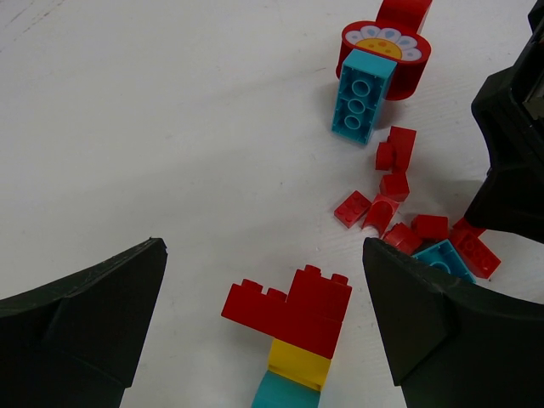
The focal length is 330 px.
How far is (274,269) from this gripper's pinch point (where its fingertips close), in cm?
10.2

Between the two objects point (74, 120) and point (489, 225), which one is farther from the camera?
point (74, 120)

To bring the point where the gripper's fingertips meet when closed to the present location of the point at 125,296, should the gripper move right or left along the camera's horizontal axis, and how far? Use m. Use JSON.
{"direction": "left", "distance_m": 0.045}

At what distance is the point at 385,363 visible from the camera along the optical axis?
0.217m

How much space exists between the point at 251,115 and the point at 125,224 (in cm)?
14.3

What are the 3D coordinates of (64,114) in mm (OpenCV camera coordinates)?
(-211, -95, 330)

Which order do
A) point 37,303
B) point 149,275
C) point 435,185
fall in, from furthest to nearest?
1. point 435,185
2. point 149,275
3. point 37,303

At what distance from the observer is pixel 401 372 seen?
10.6 cm

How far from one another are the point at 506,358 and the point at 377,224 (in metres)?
0.185

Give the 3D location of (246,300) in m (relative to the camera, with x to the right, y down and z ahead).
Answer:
(-0.015, 0.050, 0.182)

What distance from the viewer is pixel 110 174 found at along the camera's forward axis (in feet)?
0.978

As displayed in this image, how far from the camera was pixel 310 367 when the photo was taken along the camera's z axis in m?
0.169

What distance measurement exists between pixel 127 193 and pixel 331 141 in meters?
0.181

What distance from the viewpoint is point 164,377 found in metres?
0.236

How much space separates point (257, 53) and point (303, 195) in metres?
0.152

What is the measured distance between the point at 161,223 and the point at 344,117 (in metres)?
0.170

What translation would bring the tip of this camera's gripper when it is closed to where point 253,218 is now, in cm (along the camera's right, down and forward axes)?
(-1.1, -0.8, 11.3)

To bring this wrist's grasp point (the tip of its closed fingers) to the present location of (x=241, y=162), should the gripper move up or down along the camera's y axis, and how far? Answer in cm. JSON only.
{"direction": "up", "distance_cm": 5.5}

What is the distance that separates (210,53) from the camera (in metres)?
0.324

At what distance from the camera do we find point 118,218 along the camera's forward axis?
0.283 metres

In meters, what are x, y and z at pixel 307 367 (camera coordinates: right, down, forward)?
(0.017, 0.081, 0.169)

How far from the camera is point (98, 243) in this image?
0.278 m

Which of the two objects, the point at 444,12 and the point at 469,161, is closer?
the point at 469,161

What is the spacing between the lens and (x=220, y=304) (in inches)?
9.68

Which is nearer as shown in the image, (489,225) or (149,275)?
(149,275)

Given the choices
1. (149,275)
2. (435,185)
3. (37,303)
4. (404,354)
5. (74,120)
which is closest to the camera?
(37,303)

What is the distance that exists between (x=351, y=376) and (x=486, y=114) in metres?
0.174
